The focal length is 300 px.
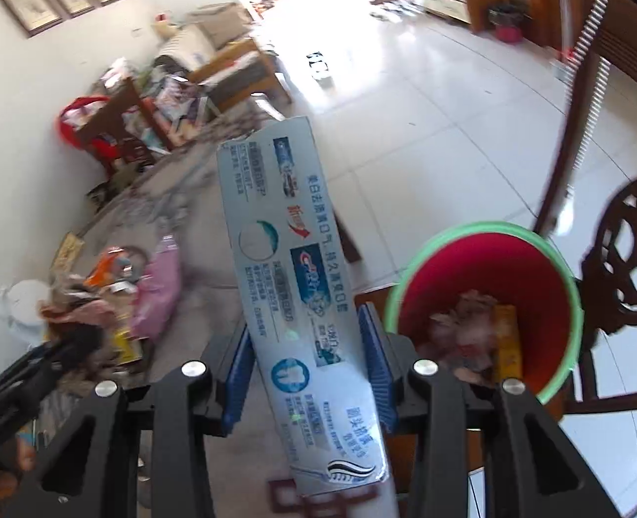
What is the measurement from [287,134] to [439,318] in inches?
18.50

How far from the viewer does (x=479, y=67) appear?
141.4 centimetres

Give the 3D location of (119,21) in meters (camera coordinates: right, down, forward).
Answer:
(-1.577, -1.834, 1.447)

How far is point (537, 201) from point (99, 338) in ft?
4.292

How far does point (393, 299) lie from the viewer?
358 millimetres

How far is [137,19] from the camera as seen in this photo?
1728 mm

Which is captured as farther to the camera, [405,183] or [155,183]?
[405,183]

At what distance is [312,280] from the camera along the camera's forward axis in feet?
0.324

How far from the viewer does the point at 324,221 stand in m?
0.099

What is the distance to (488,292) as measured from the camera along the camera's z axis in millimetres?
464

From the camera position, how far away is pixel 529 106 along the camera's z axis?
1.145 meters

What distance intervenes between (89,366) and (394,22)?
313.6cm

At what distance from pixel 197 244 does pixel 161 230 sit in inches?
5.15

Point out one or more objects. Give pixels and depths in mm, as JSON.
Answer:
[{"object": "pale blue toothpaste box", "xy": [293, 280], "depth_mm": 98}]

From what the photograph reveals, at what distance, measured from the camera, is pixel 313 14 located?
3061 millimetres

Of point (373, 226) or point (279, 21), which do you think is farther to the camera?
point (279, 21)

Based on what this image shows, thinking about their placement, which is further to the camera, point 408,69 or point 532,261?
point 408,69

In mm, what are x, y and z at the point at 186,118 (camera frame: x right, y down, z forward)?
(-732, -769, 1443)
